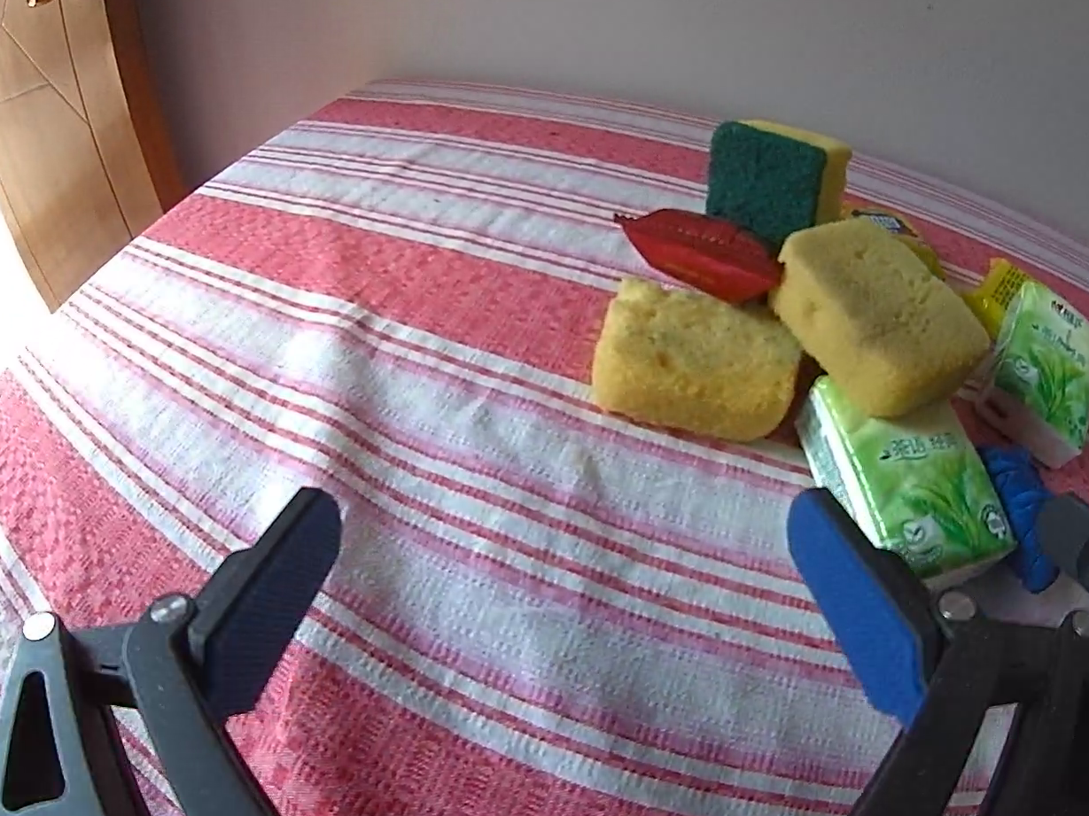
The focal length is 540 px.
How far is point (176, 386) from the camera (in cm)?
17.7
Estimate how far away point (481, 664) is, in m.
0.117
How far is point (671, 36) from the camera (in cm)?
37.3
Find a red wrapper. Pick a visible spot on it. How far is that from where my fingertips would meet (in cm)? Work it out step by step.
Where the fingertips would meet: at (561, 477), depth ≈ 13.1 cm
Red wrapper: at (703, 256), depth ≈ 17.5 cm
Ahead = object depth − fingertip depth = 17.5 − 13.1 = 4.4 cm
Right of the fingertips ≈ 4.7 cm
Down from the fingertips ≈ -6.1 cm
Straight-line distance = √(ahead² + right² + down²) = √(4.4² + 4.7² + (-6.1)²) = 8.9 cm
